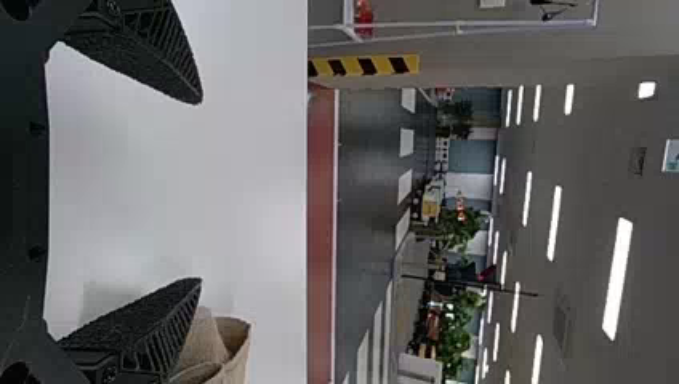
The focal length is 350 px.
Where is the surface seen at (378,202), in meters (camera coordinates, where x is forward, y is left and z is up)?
(5.029, -0.565, -0.173)

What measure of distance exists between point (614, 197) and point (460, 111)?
10185 mm

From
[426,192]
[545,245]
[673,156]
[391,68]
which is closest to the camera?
[391,68]

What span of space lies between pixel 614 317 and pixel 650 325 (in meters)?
0.613

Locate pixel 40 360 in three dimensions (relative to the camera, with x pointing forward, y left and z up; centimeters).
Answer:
(10.4, 9.1, -5.2)

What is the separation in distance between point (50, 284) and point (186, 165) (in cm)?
13.9

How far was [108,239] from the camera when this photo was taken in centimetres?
25.1

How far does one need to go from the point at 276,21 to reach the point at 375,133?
13.916 ft

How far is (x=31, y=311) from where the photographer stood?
9.7 cm

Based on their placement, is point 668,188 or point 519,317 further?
point 519,317

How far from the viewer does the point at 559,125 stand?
19.996 ft

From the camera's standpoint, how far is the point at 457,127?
13.431 m

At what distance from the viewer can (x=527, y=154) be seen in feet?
28.295

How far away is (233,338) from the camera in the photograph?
13.60 inches

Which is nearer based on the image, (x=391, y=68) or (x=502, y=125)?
(x=391, y=68)

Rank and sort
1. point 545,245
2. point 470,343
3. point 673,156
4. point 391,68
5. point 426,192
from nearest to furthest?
point 391,68
point 673,156
point 545,245
point 426,192
point 470,343

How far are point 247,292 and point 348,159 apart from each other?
123.63 inches

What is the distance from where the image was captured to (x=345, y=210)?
3518 millimetres

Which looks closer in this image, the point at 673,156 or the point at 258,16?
the point at 258,16

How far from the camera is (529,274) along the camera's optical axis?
7.294 meters

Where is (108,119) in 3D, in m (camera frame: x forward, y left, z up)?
(0.245, 0.165, 0.051)

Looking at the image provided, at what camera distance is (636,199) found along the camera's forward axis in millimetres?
3313

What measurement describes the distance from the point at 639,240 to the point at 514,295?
212.93 inches
